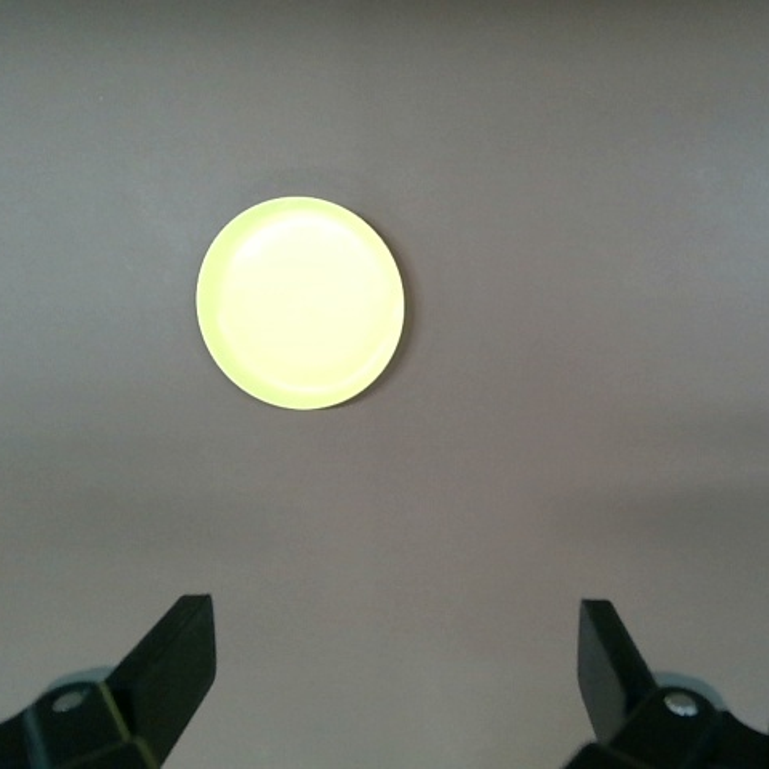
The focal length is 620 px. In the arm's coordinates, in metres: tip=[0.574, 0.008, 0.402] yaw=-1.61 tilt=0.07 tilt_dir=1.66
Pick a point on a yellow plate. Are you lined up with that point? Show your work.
Yellow plate: pixel (300, 297)
Going straight down, the gripper lands at: (460, 396)
Offset right in the image ≈ -0.143 m
Offset up in the image ≈ 0.091 m
Image right, in the arm's axes = (cos(yaw), sin(yaw)) = (cos(-1.61), sin(-1.61)) = (-0.039, -0.999)
Image up, in the arm's axes = (-sin(yaw), cos(yaw)) = (0.999, -0.039)
Move = offset right * image right + offset up * image up = -0.143 * (-0.039, -0.999) + 0.091 * (0.999, -0.039) = (0.096, 0.139) m
Goal = tip + move = (0.574, 0.008) + (0.096, 0.139) = (0.670, 0.147) m
Length of the move = sqrt(0.096^2 + 0.139^2) = 0.169 m
Lined up (within 0.02 m)? 0.169 >= 0.02, so no
